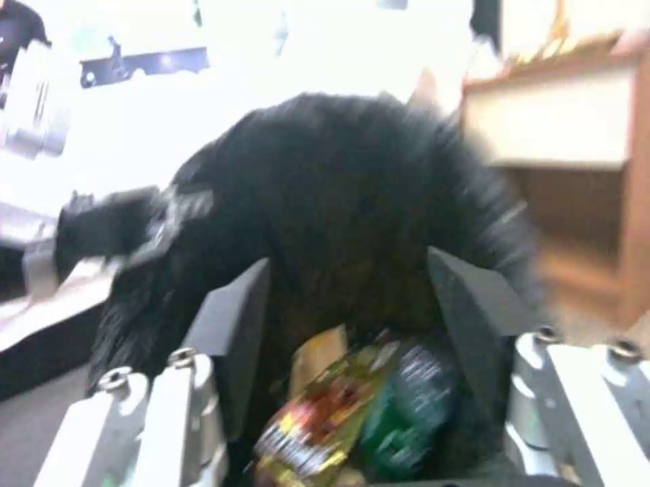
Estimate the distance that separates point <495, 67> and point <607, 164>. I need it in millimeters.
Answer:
529
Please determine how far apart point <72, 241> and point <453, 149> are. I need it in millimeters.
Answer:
264
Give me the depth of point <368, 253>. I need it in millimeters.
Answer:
293
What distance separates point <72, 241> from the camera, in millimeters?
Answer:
233
